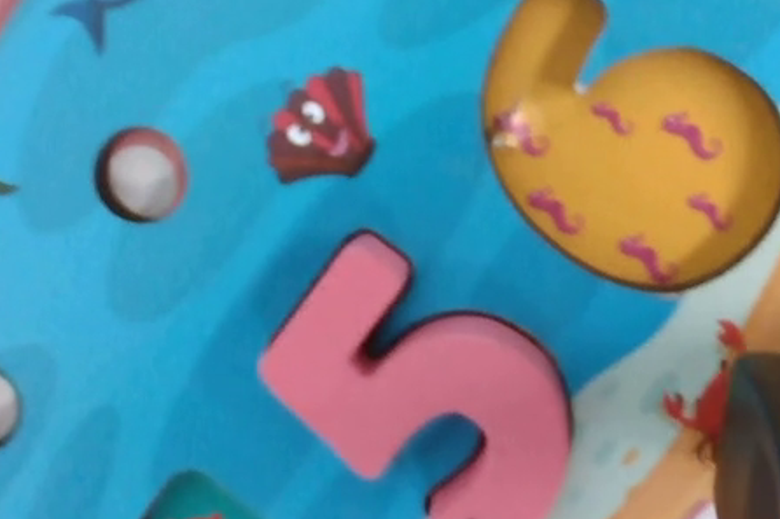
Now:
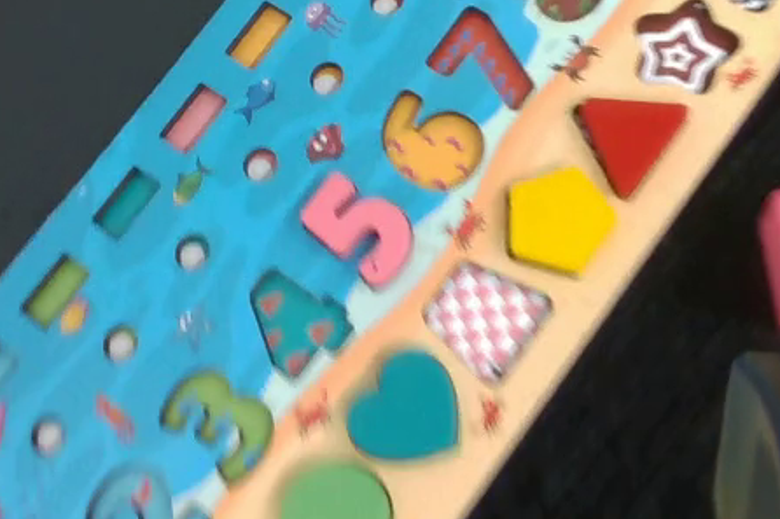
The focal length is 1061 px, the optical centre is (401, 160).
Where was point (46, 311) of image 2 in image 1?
out of view
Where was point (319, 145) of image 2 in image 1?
[302, 133]
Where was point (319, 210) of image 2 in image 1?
[309, 350]
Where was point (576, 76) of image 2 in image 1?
out of view
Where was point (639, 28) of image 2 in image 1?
out of view
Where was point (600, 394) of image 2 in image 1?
out of view
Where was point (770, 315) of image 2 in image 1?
out of view
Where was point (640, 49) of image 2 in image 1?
out of view
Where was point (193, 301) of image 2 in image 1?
out of view
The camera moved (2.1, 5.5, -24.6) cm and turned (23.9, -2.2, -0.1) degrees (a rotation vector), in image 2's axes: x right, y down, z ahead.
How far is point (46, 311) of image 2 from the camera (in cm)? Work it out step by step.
Same point in image 1: out of view, so can't triangulate
Depth by eye ≈ 36.5 cm
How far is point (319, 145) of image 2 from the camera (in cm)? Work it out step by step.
Same point in image 1: (302, 133)
Lens distortion: small
With the camera's turn undone = (302, 133) rotated by (-23.9, 2.2, 0.1) degrees = (337, 597)
Disparity in y = 597 - 145 = 452 px
Pixels from centre = 597 - 160 = 437 px
Depth = (focal length · move down - pixels from centre · move ahead) / disparity = (1061 · 5.5 - 437 · (-24.6)) / 452 = (5835.5 - (-10750.2)) / 452 = 16585.7 / 452 = 36.7 cm
